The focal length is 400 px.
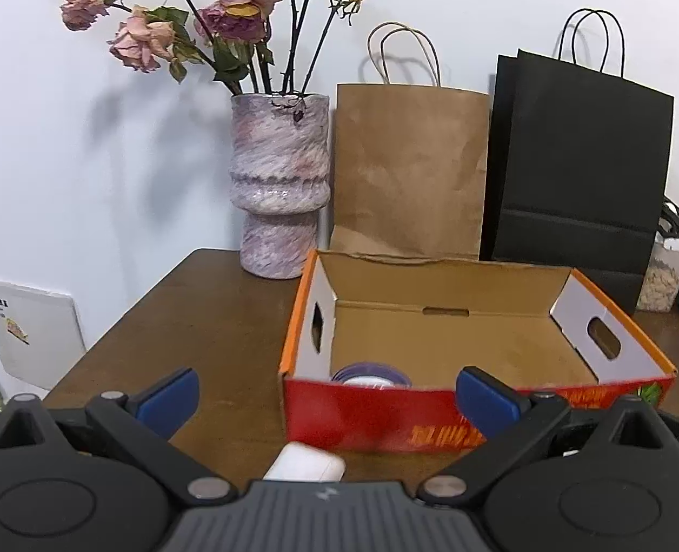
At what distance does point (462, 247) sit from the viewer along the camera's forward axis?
20.69 inches

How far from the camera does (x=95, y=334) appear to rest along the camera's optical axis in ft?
2.570

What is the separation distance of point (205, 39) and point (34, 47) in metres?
0.449

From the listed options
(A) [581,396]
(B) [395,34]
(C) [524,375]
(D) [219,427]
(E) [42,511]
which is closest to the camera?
(E) [42,511]

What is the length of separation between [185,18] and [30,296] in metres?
0.744

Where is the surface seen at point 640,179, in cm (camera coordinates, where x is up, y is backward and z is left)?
(12.7, -42.1, -40.6)

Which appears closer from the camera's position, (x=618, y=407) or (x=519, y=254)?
(x=618, y=407)

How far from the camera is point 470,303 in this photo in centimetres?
47.9

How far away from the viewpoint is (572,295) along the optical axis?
443mm

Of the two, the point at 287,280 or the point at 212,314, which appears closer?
the point at 212,314

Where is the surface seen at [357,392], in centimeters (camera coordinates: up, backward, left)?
(-7.3, -24.7, -1.2)

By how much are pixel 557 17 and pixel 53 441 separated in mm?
684

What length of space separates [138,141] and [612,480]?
0.720m

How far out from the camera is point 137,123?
0.585 meters

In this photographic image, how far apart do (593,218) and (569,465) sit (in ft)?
1.651

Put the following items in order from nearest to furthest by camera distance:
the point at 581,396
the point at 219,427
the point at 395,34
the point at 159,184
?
the point at 581,396, the point at 219,427, the point at 395,34, the point at 159,184

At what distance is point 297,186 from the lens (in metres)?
0.482

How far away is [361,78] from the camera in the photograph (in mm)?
527

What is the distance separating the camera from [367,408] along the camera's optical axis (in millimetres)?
254

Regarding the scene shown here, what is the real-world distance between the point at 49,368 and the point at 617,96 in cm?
130.1

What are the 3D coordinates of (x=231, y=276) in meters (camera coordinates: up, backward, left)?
(-0.001, -0.540, 0.147)

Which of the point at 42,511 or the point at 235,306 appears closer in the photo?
the point at 42,511

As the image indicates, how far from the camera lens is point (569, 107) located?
1.349 feet
